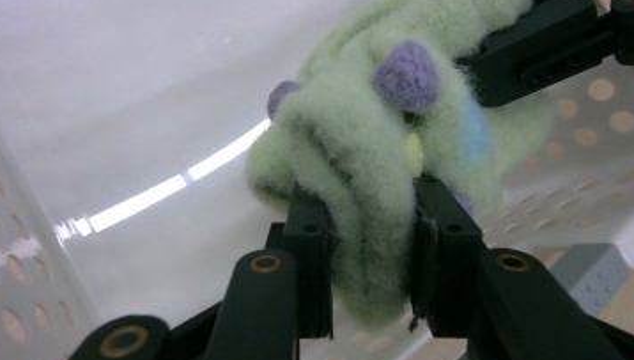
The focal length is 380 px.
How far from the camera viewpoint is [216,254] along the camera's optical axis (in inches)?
6.17

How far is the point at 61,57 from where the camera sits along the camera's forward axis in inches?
6.20

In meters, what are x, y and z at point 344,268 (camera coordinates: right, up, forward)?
(0.006, -0.020, 0.089)

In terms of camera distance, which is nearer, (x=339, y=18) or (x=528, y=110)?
(x=528, y=110)

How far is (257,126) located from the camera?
0.574 ft

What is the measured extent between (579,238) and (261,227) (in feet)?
0.384

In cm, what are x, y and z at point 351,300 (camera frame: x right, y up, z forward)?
(0.8, -2.9, 9.2)

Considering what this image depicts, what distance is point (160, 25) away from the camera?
17.3 cm

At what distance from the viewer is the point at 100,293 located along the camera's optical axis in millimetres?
141

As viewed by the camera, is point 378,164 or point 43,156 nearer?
point 378,164

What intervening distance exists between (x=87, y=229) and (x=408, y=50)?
131mm

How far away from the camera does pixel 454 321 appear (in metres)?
0.075

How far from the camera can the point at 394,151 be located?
0.081 meters

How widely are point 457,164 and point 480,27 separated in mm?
34

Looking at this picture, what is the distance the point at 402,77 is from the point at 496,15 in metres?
0.034

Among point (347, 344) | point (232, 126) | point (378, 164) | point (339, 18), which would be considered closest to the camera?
point (378, 164)

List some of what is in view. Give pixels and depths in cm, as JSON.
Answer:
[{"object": "toy", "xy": [376, 148], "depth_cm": 7.9}]

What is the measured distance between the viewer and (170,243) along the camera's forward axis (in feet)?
0.499
